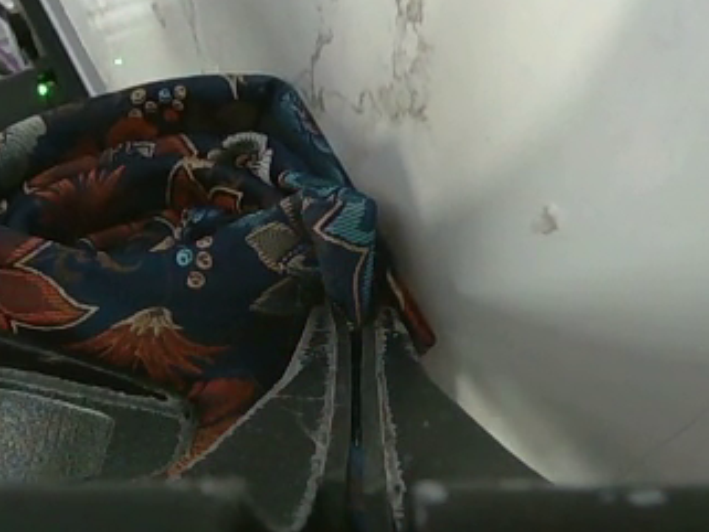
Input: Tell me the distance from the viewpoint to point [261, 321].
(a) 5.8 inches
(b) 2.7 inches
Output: a
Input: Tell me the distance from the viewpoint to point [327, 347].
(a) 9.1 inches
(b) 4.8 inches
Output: b
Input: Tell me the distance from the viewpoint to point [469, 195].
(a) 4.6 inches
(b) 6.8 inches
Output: a
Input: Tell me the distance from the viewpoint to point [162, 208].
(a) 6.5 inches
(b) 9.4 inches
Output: a
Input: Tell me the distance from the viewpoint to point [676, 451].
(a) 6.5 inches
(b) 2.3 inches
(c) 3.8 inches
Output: c
